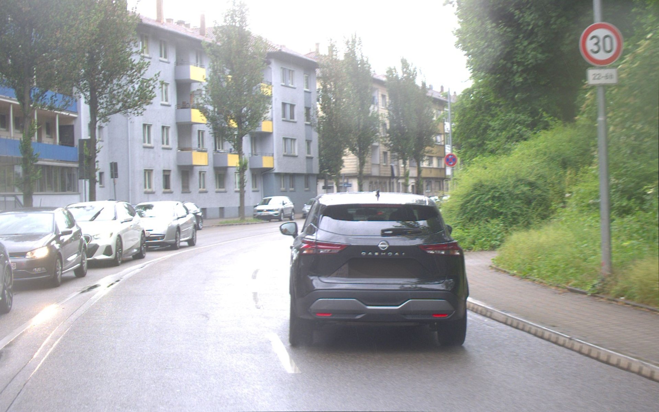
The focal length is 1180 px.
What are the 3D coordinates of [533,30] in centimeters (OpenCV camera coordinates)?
(741, -611, 4229)

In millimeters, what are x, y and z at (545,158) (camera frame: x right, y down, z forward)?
(6399, -1261, 34537)

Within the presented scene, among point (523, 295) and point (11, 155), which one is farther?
point (11, 155)

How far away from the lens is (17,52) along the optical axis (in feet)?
133

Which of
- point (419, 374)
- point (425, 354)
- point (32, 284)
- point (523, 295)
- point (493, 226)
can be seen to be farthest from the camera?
point (493, 226)

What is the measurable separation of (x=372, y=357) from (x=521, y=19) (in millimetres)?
33226

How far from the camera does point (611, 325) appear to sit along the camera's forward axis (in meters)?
13.2

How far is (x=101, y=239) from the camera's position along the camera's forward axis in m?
26.4

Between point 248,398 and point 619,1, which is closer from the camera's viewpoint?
point 248,398

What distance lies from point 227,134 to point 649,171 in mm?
47263

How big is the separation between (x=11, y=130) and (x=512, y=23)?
25107 millimetres

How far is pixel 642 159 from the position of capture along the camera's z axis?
2518cm

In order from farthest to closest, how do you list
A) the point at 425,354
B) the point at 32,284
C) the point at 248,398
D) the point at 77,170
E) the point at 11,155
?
the point at 77,170 > the point at 11,155 > the point at 32,284 > the point at 425,354 > the point at 248,398

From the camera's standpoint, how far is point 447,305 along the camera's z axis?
11.0m

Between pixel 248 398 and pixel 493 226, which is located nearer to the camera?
pixel 248 398

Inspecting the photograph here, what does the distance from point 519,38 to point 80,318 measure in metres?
29.0

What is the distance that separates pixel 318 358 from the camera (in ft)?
37.3

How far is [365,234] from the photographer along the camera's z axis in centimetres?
1108

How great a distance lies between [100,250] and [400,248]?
16.3m

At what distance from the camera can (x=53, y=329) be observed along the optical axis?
557 inches

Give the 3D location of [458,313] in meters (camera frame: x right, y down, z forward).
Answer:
(1.22, 1.04, 10.99)

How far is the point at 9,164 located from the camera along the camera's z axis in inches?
1908

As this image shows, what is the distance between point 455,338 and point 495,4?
32.3m
